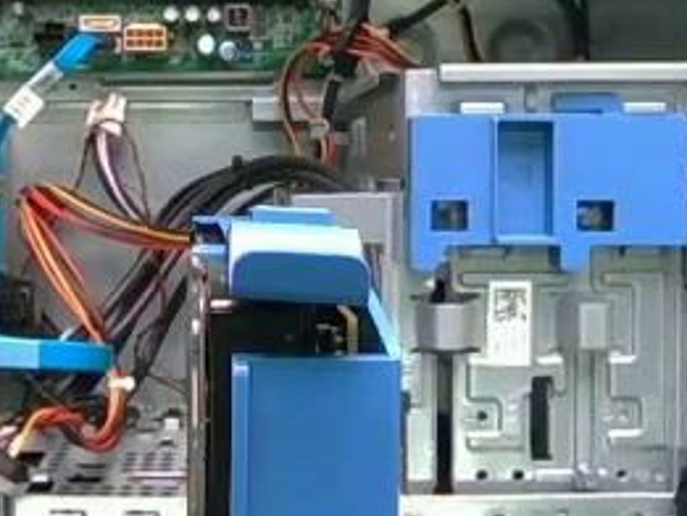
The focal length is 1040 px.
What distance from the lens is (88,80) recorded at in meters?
0.45

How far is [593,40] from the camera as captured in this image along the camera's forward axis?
1.476 feet

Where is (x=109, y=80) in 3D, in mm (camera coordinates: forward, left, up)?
(448, 103, 78)

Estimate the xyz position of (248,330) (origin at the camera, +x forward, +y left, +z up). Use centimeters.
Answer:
(12.3, 1.1, -0.8)

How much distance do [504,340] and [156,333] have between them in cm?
18.6

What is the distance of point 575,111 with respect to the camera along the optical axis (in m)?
0.32

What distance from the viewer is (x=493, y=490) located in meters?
0.33

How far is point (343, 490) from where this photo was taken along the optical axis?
0.395 ft

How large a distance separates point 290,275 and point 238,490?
2.5cm

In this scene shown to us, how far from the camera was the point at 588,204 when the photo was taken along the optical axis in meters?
0.32

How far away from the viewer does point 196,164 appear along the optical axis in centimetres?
45.7

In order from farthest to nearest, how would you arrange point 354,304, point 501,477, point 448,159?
point 501,477
point 448,159
point 354,304

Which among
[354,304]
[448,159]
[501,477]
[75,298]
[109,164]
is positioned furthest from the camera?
[109,164]

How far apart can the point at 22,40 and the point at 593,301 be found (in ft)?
0.86

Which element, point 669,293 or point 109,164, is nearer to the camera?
point 669,293

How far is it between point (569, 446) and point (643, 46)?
14.4cm

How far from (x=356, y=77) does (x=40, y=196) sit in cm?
13.8

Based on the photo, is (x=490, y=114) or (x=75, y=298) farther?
(x=75, y=298)

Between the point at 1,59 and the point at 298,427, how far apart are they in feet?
1.19

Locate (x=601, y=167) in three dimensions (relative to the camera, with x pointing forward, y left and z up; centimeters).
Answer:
(31.2, -7.4, 2.7)

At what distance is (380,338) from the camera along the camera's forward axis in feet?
0.41

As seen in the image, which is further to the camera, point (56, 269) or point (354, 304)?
point (56, 269)

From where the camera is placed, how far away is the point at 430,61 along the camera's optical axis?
1.519 feet
